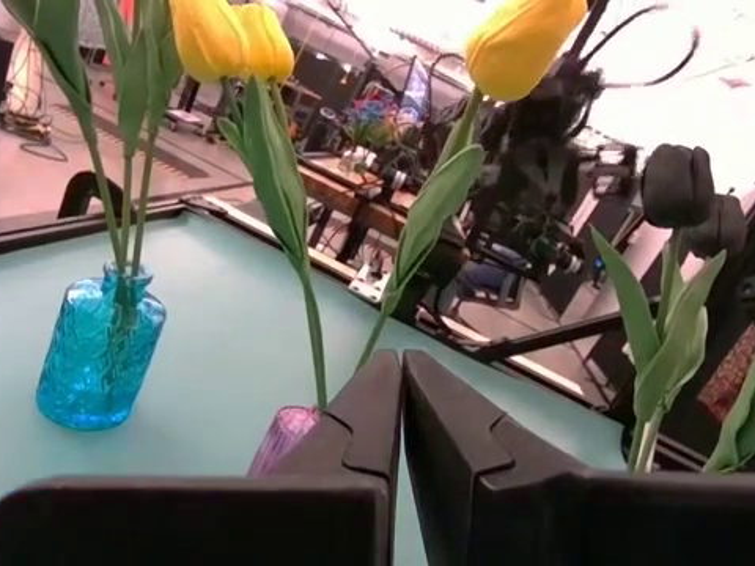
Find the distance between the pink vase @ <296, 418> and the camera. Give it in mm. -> It's 332 mm away.
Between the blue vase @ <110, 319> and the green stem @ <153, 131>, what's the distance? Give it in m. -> Just about 0.122 m.
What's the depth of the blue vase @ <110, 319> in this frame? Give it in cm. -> Maybe 32.4 cm.
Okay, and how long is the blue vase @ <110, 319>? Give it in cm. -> Roughly 11.0 cm.
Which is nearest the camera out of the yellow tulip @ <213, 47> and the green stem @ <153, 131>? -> the yellow tulip
